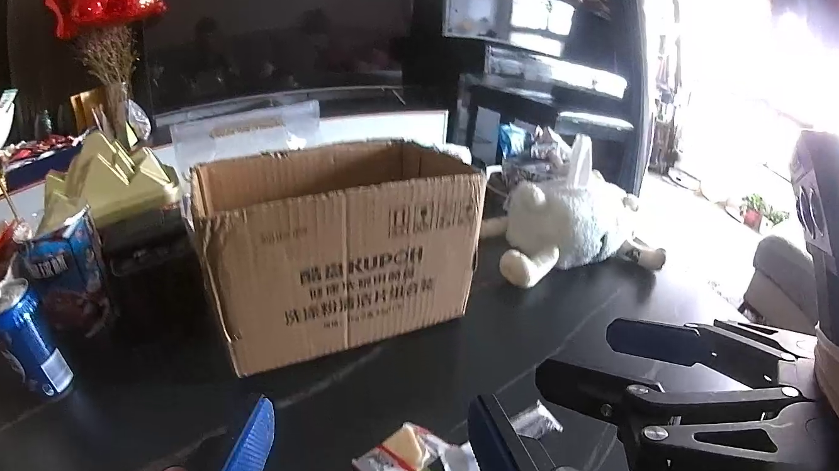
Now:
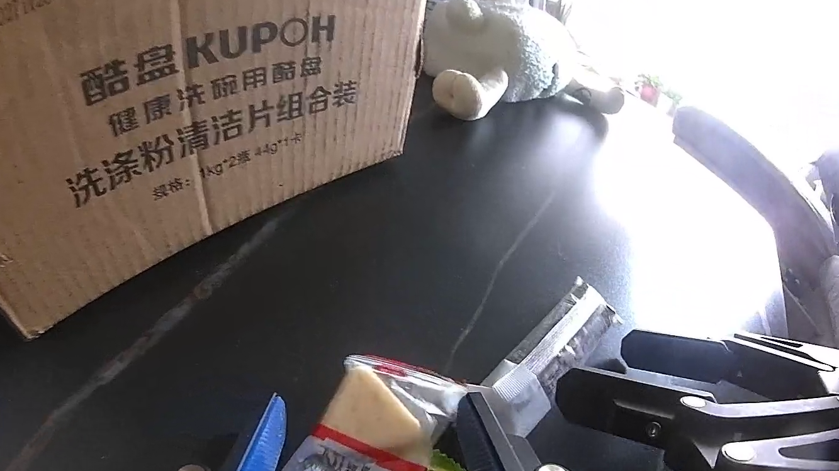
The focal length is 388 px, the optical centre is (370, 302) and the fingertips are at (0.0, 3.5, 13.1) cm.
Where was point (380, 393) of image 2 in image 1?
[411, 439]
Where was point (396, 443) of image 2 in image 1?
[409, 459]
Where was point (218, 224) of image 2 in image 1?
[351, 344]
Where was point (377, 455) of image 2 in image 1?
[399, 461]
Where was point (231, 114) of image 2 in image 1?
[366, 295]
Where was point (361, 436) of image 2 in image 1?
[396, 452]
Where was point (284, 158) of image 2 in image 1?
[391, 317]
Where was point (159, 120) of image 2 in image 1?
[332, 294]
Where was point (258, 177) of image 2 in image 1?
[376, 325]
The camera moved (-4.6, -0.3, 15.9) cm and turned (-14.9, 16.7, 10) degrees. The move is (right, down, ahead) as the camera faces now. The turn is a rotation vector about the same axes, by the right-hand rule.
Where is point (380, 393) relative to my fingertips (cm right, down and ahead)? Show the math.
In image 1: (411, 439)
Lens distortion: small
With the camera's turn undone = (411, 439) rotated by (14.9, -16.7, -10) degrees = (311, 334)
Shift in x = 311 - 380 = -69 px
Pixels from centre = 311 - 370 = -59 px
Depth = (focal length · move right - pixels from centre · move ahead) / shift = (388 · (-4.6) - (-59) · 15.9) / (-69) = (-1784.8 - (-938.1)) / (-69) = -846.7 / (-69) = 12.3 cm
Right of the camera = (x - centre x) · depth / focal length = (380 - 370) · 12.3 / 388 = 0.3 cm
Down from the camera = (y - centre y) · depth / focal length = (393 - 302) · 12.3 / 388 = 2.9 cm
From the fingertips = (right, down, depth) - fingertips = (0.3, 2.9, 12.3) - (0.0, 3.5, 13.1) = (0.3, -0.6, -0.8) cm
Between the fingers? yes
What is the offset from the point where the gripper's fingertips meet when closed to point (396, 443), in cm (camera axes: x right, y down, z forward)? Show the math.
In image 1: (409, 459)
Lens distortion: too large to triangulate
Depth ≈ 11.3 cm
Right of the camera ≈ 0.8 cm
Down from the camera ≈ 4.3 cm
From the fingertips = (right, down, depth) - fingertips = (0.8, 4.3, 11.3) - (0.0, 3.5, 13.1) = (0.8, 0.8, -1.8) cm
Between the fingers? yes
